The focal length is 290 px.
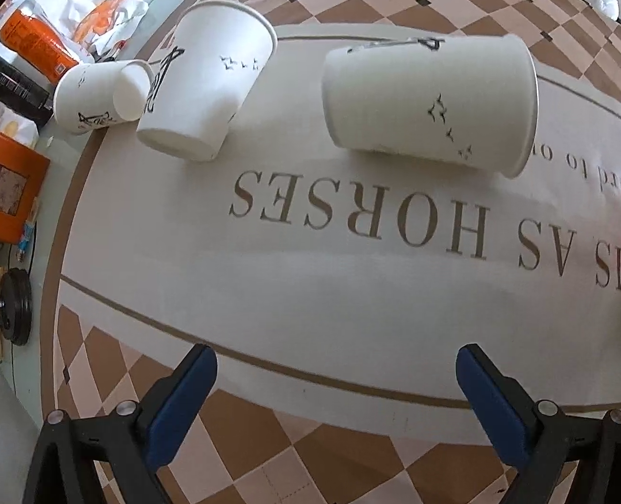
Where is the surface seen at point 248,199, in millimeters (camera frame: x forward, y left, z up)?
(163, 36, 30)

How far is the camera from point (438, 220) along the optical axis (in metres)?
0.138

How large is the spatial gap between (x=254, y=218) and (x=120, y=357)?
13.6 cm

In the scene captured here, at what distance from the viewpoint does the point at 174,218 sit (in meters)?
0.173

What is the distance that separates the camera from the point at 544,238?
0.122 m

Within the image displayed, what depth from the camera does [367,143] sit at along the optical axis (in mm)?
125

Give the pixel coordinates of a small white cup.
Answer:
[98, 96]

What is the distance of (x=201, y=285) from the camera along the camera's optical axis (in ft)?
0.521

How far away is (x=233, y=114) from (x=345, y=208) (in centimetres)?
8.8

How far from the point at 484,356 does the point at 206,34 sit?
206 mm

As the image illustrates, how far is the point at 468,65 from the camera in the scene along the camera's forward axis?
84 millimetres

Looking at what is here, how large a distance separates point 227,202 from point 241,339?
7.8 cm

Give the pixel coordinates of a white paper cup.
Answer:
(433, 104)

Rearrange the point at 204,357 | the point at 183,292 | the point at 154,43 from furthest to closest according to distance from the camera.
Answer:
the point at 154,43 > the point at 183,292 > the point at 204,357

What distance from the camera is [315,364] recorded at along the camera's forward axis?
136 millimetres

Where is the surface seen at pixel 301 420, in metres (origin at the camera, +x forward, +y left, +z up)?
(0.132, 0.006, -0.086)

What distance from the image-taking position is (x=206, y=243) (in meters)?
0.163

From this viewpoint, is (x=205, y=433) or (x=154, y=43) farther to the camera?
(x=154, y=43)

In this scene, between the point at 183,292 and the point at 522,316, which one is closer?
the point at 522,316
